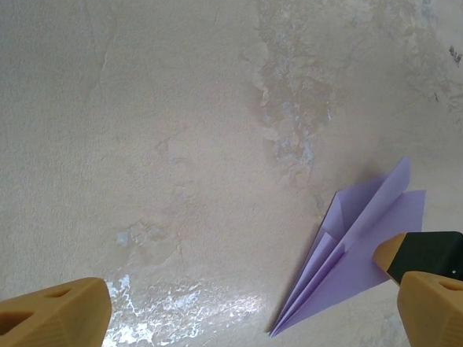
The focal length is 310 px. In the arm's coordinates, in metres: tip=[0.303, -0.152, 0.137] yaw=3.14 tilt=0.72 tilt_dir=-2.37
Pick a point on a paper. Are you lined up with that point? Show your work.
Paper: pixel (367, 213)
Where the gripper would land if lowered vertically: (150, 233)
Offset right in the image ≈ 0.208 m
Offset up in the image ≈ 0.003 m
Image right, in the arm's axes = (cos(yaw), sin(yaw)) = (cos(3.14), sin(3.14)) = (-1.000, 0.002)
Image up, in the arm's axes = (-sin(yaw), cos(yaw)) = (-0.002, -1.000)
Move = offset right × image right + offset up × image up = 0.208 × (-1.000, 0.002) + 0.003 × (-0.002, -1.000) = (-0.208, -0.003) m
Target = tip + move = (0.303, -0.152) + (-0.208, -0.003) = (0.095, -0.155) m
Distance to move = √((-0.208)² + (-0.003)²) = 0.208 m
Lined up (within 0.02 m)? 0.208 ≥ 0.02, so no
